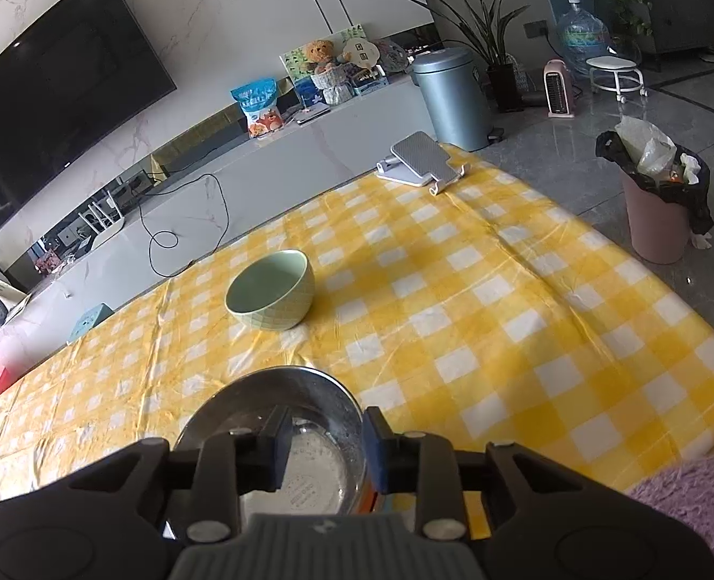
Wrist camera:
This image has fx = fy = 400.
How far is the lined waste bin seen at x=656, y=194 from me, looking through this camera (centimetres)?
It's roughly 60.4 centimetres from the lens.

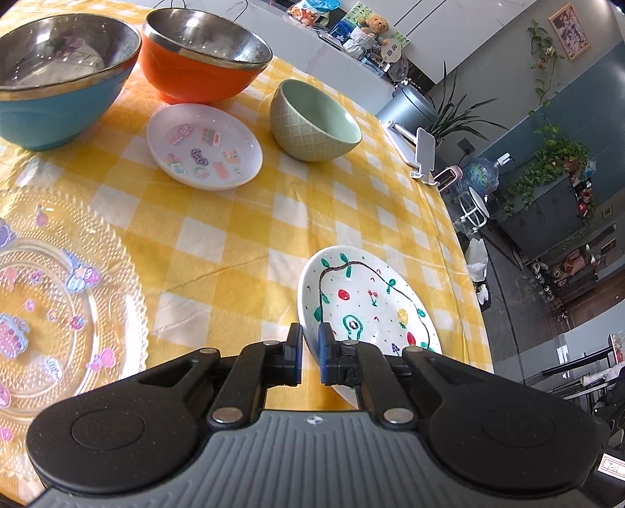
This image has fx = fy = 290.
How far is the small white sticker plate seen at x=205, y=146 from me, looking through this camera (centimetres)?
It's roughly 20.4 centimetres from the lens.

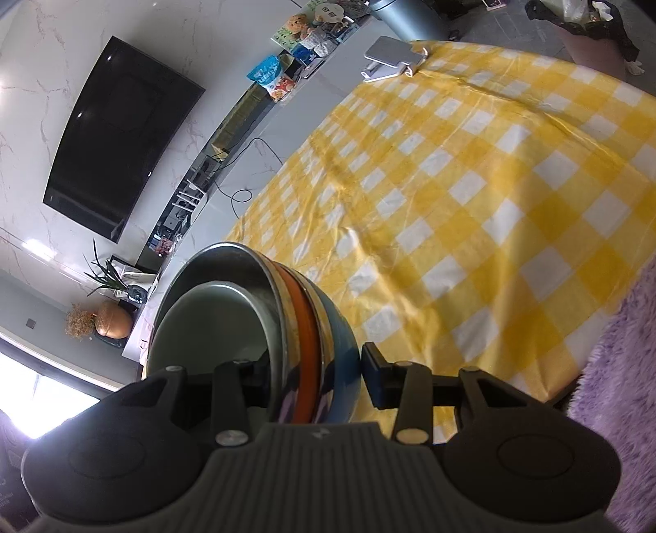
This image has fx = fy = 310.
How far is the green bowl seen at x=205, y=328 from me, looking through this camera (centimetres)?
It's roughly 16.7 centimetres from the lens.

